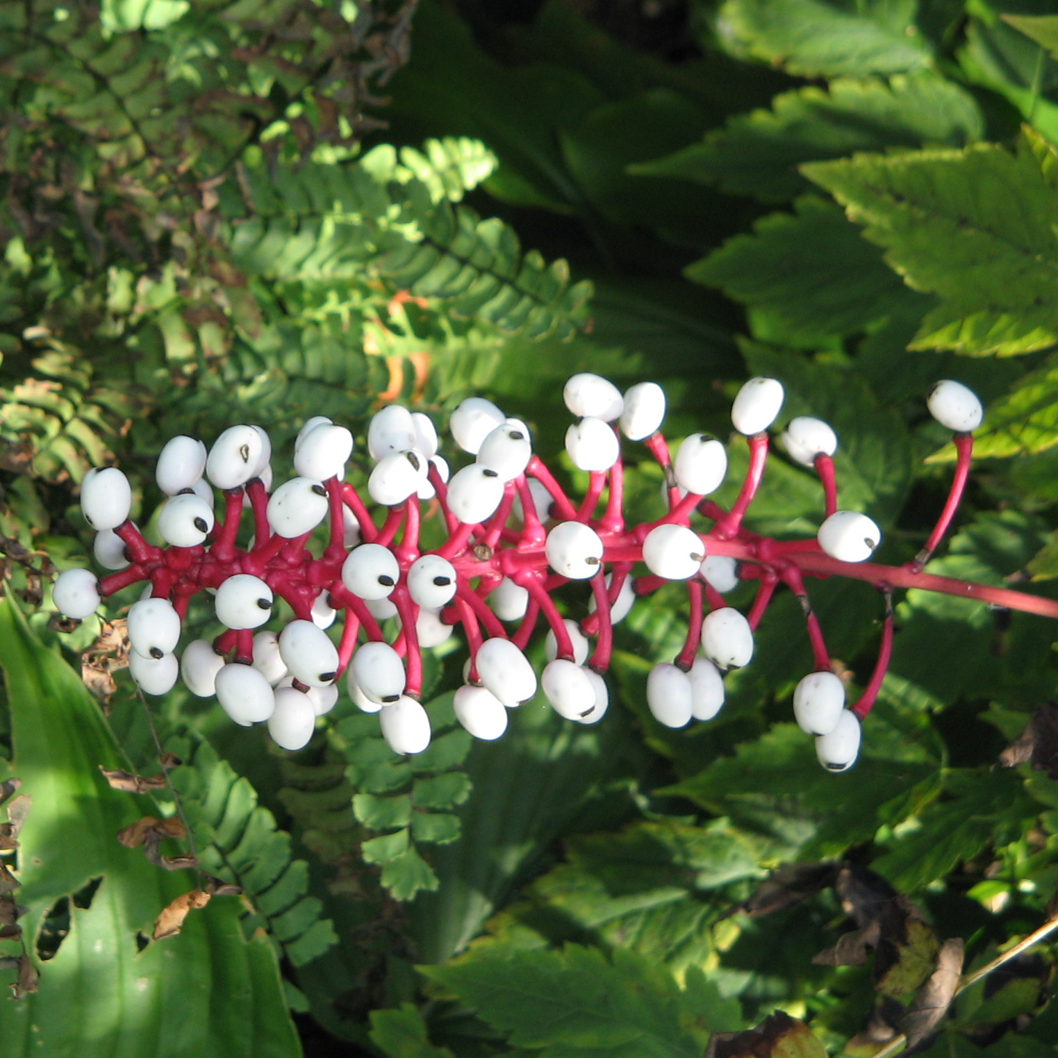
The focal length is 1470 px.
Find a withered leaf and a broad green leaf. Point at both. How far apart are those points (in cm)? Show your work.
Withered leaf: pixel (934, 993), depth ≈ 24.2 cm
Broad green leaf: pixel (824, 133), depth ≈ 31.6 cm
Gap in the image plane ≈ 16.2 cm
Depth gap = 31.6 − 24.2 = 7.4 cm
Straight-line distance = √(gap in the image plane² + depth gap²) = √(16.2² + 7.4²) = 17.8 cm
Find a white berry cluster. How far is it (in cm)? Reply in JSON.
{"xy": [465, 570], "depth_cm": 21.9}
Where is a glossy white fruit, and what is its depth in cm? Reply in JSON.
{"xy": [849, 536], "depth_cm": 21.5}
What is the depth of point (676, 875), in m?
0.293
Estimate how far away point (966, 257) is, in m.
0.258
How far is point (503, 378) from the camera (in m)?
0.329
